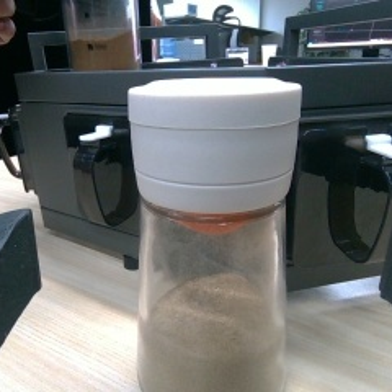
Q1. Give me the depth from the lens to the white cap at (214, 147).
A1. It's roughly 0.103 meters from the lens.

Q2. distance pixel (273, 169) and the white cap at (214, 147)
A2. Around 0.020 meters, point to point.

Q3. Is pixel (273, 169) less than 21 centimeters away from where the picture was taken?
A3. Yep.

